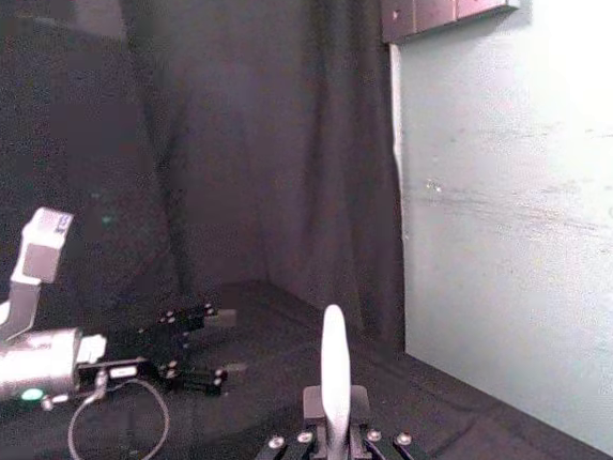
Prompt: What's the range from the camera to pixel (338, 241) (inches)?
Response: 38 inches

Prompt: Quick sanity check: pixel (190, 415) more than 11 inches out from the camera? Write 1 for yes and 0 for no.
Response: 1

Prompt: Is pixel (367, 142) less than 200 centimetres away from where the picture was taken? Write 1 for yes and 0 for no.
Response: 1

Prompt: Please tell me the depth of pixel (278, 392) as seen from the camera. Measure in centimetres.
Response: 52 centimetres

